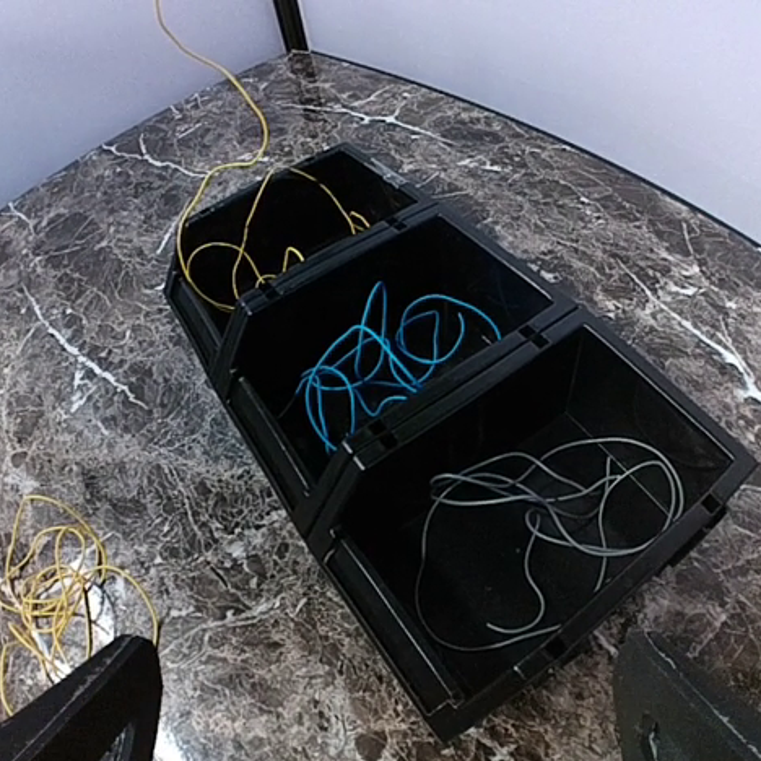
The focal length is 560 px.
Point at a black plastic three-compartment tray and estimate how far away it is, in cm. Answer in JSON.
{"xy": [542, 386], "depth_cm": 28.2}
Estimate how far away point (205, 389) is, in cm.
38.0
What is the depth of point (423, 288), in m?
0.36
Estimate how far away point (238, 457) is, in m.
0.34
